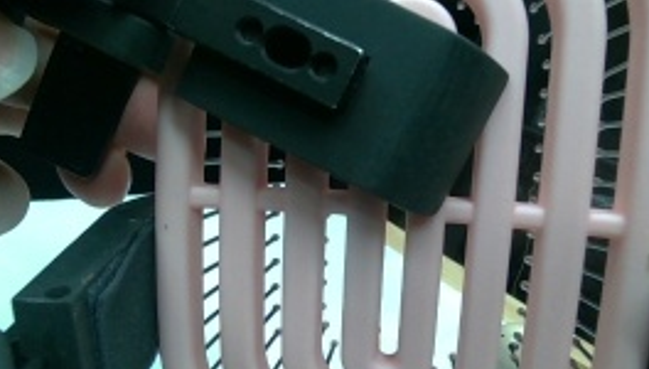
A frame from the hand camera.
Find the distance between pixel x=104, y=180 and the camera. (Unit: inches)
That's 4.6 inches.
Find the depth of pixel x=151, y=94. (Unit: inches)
Roughly 4.5 inches from the viewpoint.
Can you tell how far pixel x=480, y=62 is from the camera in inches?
About 2.8 inches.
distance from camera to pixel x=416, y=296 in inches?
Pixel x=416, y=296 sits about 3.0 inches away.
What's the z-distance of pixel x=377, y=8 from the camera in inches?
Roughly 2.7 inches.
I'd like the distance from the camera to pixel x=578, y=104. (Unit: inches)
The depth is 2.9 inches.
